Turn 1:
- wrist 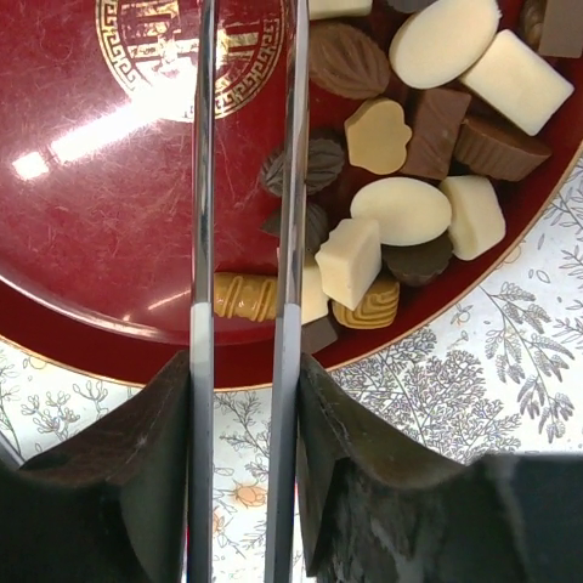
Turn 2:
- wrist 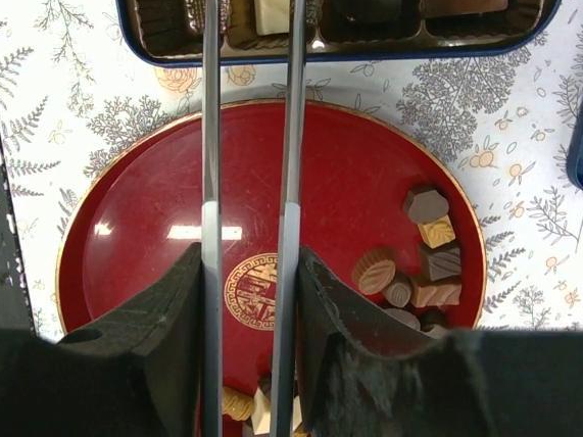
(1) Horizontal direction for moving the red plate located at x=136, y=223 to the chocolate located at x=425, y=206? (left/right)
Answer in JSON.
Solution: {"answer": "right"}
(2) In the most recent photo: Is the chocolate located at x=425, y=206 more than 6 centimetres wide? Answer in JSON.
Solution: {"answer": false}
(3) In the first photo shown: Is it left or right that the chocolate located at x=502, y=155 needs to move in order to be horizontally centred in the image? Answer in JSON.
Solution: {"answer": "left"}
